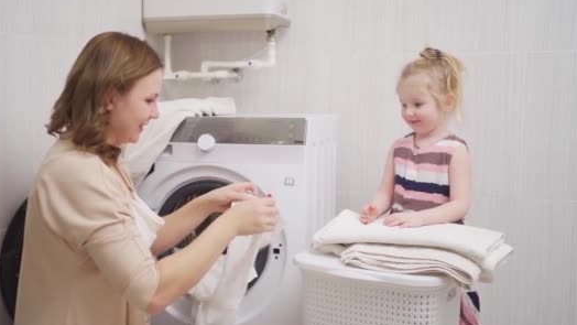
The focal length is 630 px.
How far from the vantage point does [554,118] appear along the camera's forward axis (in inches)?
83.9

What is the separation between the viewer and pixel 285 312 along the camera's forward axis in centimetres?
185

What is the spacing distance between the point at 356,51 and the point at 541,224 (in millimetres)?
885

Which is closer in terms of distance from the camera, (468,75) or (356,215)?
(356,215)

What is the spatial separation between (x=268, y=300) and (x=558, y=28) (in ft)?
4.28

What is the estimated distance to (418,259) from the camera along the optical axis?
1.41 metres

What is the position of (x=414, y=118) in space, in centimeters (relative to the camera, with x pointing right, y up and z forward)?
(35, 12, 175)

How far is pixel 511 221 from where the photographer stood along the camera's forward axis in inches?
86.5

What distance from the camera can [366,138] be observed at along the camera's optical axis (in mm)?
2323

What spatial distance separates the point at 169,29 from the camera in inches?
91.8

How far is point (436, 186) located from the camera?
5.75 ft

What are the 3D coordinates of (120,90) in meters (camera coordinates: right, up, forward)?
(-0.32, 0.14, 1.19)

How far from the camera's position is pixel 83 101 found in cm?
117

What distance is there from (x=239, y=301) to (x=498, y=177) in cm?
104

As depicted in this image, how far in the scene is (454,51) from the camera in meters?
2.20

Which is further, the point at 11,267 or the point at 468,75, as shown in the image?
the point at 468,75

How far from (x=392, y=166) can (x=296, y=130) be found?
30 centimetres

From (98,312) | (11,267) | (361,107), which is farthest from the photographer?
(361,107)

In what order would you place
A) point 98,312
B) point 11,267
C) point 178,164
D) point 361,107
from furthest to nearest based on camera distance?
1. point 361,107
2. point 178,164
3. point 11,267
4. point 98,312

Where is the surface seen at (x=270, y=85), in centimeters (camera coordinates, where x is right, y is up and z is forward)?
(-7, 30, 242)

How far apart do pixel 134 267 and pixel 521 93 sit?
5.09 feet

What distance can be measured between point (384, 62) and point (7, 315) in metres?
1.48

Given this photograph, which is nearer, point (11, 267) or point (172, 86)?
point (11, 267)
